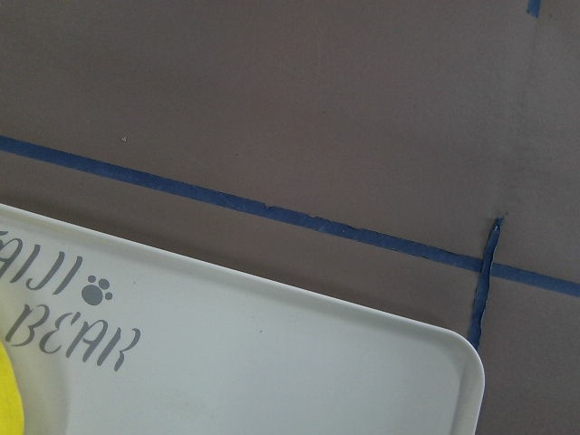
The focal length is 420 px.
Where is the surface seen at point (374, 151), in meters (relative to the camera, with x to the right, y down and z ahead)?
(0.062, -0.050, 0.309)

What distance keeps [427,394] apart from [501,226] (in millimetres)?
133

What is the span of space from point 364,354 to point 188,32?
0.858 feet

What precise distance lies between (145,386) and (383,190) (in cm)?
21.0

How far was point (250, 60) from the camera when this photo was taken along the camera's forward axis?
0.308 m

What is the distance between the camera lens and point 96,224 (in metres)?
0.285

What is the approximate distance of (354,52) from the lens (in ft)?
1.036

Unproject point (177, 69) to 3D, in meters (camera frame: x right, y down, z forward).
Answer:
(-0.081, -0.108, 0.302)

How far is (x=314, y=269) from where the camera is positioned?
0.296 metres

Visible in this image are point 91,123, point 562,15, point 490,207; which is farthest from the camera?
point 562,15

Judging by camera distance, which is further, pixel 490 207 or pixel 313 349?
pixel 490 207

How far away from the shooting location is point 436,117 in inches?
12.44

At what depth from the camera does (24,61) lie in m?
0.293

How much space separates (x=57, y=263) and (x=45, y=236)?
0.020 metres

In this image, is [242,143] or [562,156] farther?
[562,156]

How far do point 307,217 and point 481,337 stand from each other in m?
0.151

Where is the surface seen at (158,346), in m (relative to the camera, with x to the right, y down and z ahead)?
(-0.087, 0.084, 0.279)

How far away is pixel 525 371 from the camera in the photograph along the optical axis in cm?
30.2

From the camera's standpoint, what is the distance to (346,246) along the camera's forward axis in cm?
29.9

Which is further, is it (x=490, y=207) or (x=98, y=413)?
(x=490, y=207)

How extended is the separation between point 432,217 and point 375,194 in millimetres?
45

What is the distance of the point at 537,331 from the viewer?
306mm

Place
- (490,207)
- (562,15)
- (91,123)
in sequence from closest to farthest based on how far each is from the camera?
(91,123) < (490,207) < (562,15)
